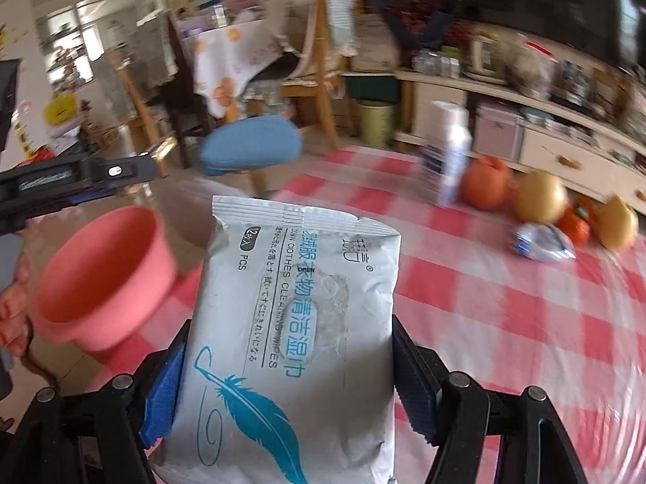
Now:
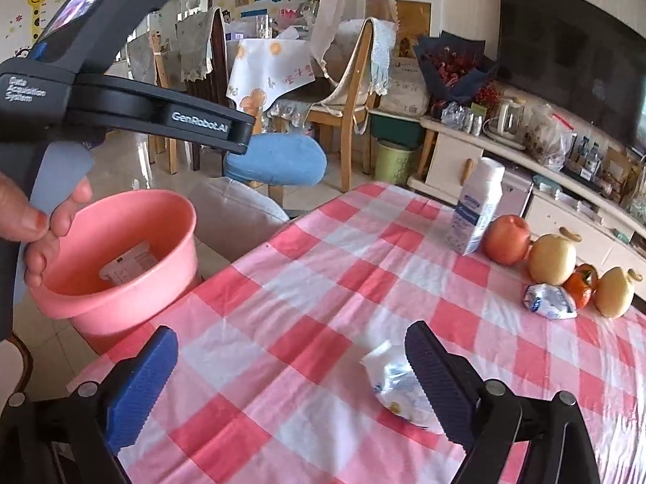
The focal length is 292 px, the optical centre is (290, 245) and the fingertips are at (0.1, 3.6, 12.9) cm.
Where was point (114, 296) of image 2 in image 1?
[99, 314]
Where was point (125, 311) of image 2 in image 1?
[113, 325]
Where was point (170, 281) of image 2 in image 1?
[151, 289]
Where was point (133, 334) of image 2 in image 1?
[125, 345]
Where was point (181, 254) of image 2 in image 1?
[155, 262]
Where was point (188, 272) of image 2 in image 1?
[168, 275]
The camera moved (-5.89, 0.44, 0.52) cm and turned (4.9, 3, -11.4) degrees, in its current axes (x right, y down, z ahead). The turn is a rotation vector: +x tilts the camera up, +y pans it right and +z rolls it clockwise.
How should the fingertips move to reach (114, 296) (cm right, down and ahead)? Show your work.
In image 1: (99, 314)
Lens distortion: too large to triangulate
Depth by eye: about 21.7 cm
Right of the camera: about -15.2 cm
Down from the camera: about 4.4 cm
Offset = (right, down, depth) - fingertips = (-15.2, 4.4, 21.7) - (0.1, 3.6, 12.9) = (-15.3, 0.8, 8.8) cm
If I closed now, would that point be between the fingertips? no
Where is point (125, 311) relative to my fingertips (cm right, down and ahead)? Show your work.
In image 1: (113, 325)
Lens distortion: too large to triangulate
Depth by eye: about 23.6 cm
Right of the camera: about -15.4 cm
Down from the camera: about 6.1 cm
Offset = (right, down, depth) - fingertips = (-15.4, 6.1, 23.6) - (0.1, 3.6, 12.9) = (-15.5, 2.5, 10.7) cm
If I closed now, would that point be between the fingertips? no
